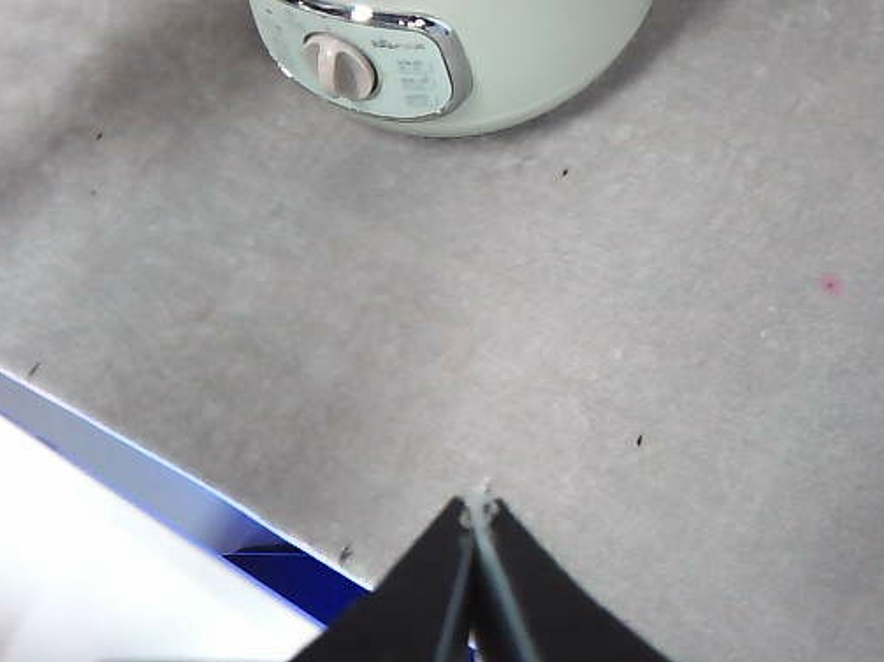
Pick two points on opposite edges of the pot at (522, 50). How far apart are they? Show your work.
True size ≈ 20.3 cm
Opposite edges: (260, 40), (631, 40)
Size in the image = 631 − 260 = 371 px
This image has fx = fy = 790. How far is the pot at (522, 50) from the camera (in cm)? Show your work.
Distance from the camera = focal length × true size / size in the image = 790 × 20.3 / 371 = 43.2 cm
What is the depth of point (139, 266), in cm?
48.1
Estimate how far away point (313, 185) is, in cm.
48.4
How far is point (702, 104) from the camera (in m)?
0.467
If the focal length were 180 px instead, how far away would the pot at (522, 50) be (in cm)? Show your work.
Distance from the camera = focal length × true size / size in the image = 180 × 20.3 / 371 = 9.8 cm
